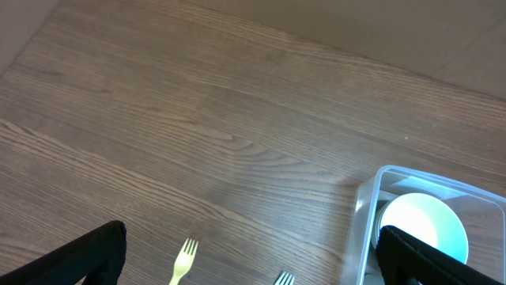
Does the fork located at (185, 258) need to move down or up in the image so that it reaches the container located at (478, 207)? up
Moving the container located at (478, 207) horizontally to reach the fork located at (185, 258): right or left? left
